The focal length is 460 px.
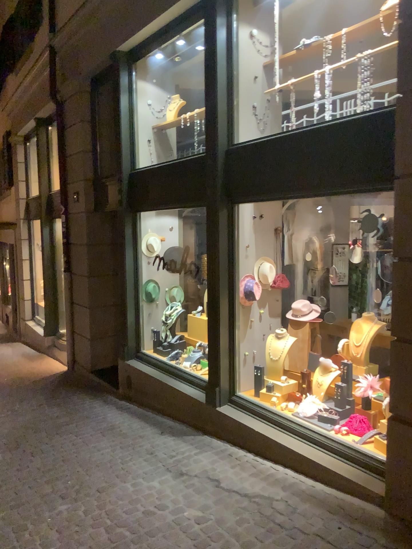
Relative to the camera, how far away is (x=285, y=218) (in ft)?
15.1

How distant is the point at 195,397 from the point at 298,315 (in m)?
1.32

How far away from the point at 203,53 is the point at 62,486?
148 inches

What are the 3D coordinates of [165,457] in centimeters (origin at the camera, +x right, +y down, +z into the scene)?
(-33, 157, 382)

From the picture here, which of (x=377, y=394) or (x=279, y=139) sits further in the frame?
(x=377, y=394)

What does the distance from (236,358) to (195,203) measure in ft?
5.34

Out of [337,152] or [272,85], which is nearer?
[337,152]

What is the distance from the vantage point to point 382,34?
2.94m

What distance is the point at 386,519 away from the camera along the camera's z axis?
2.74 m

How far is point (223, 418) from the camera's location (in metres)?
4.16

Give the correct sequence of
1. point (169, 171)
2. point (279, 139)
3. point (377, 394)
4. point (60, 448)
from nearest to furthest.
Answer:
point (279, 139) → point (377, 394) → point (60, 448) → point (169, 171)

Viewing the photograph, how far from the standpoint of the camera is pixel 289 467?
342 cm

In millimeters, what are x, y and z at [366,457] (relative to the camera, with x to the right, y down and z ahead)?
(1129, 1314, 3195)

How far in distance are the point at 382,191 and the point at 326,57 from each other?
1.40 meters

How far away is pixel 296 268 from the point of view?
469 cm

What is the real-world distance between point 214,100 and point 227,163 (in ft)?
1.84

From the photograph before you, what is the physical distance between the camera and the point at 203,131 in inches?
164

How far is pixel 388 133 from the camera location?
2.82 m

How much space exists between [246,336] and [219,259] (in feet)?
2.74

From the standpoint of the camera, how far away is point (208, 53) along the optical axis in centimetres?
403

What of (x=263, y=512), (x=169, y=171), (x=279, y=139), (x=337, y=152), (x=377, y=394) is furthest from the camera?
(x=169, y=171)

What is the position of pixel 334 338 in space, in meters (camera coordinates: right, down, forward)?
(1.33, 0.72, 4.69)

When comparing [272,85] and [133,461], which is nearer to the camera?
[133,461]
